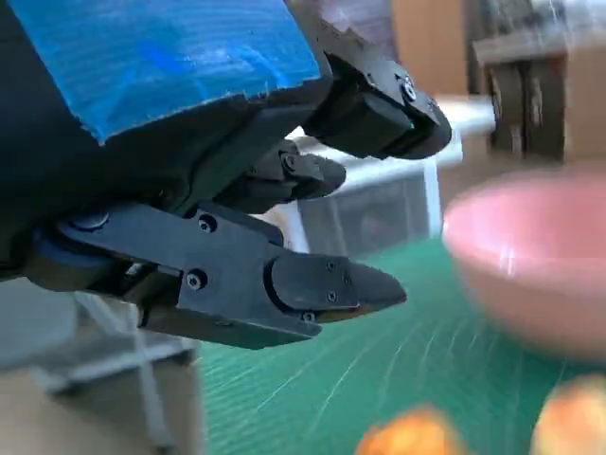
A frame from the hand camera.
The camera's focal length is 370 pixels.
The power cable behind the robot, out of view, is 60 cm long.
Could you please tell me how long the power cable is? 60 cm
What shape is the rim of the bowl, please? Round
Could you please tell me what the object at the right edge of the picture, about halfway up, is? It is a pink bowl.
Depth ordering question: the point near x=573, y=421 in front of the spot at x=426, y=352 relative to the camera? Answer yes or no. Yes.
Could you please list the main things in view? Black robotic hand, blue tape, pink bowl, green surface, blurry orange objects
